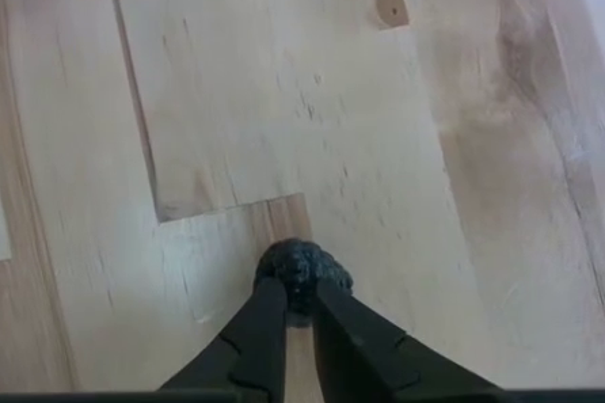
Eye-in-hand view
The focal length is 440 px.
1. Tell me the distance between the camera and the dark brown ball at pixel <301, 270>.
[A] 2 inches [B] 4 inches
[B]
